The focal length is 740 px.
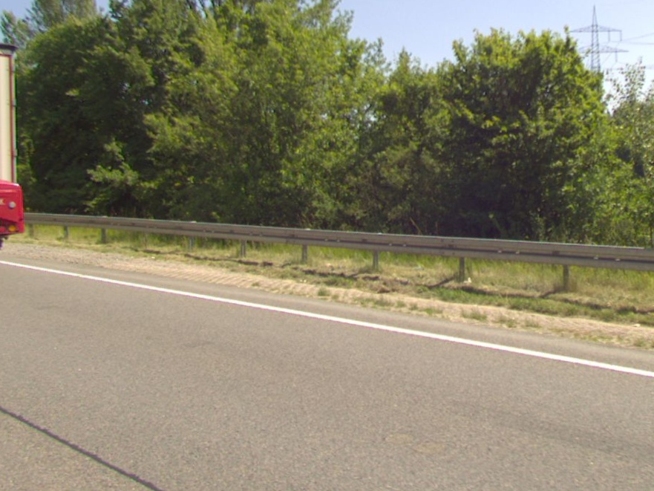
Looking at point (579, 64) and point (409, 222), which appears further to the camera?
point (409, 222)

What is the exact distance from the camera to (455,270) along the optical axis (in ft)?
46.5

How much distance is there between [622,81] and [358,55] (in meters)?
10.6

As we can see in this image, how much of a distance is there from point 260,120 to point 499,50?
36.1 feet

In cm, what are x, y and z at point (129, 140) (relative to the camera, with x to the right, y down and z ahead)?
(-947, -502, 3736)

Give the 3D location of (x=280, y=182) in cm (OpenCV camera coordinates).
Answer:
(-131, -183, 2212)

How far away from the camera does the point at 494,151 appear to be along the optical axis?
16780 millimetres

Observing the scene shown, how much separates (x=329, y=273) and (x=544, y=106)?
23.8 ft

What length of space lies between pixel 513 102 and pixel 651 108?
382 cm

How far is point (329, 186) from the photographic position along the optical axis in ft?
68.9

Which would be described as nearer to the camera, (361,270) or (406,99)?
(361,270)

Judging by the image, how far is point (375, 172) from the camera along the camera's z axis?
20.9 meters

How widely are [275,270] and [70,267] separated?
4.25 metres

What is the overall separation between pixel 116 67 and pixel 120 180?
7.28 m

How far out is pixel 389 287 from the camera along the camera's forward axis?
12.1 meters

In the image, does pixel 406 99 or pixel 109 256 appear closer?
pixel 109 256

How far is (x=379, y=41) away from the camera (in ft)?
86.9

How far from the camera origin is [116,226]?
19.8 m

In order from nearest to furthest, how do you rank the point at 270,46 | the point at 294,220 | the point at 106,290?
the point at 106,290
the point at 294,220
the point at 270,46

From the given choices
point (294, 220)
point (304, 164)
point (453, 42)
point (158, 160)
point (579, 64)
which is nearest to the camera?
point (579, 64)

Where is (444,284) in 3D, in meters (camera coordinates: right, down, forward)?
(1.92, 0.62, 11.98)

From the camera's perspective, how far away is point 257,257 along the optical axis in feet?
57.9

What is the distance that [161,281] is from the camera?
42.5 feet
